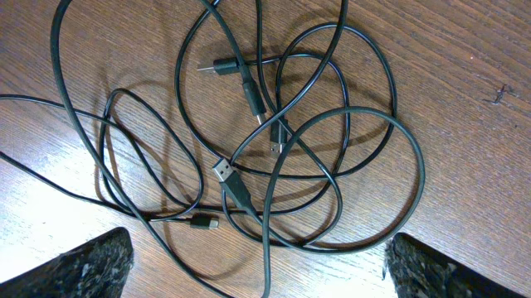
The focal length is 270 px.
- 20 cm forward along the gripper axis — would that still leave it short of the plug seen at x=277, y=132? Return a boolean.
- false
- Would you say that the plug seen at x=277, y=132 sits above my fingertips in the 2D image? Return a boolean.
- true
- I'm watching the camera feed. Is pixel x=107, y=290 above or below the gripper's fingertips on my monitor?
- below
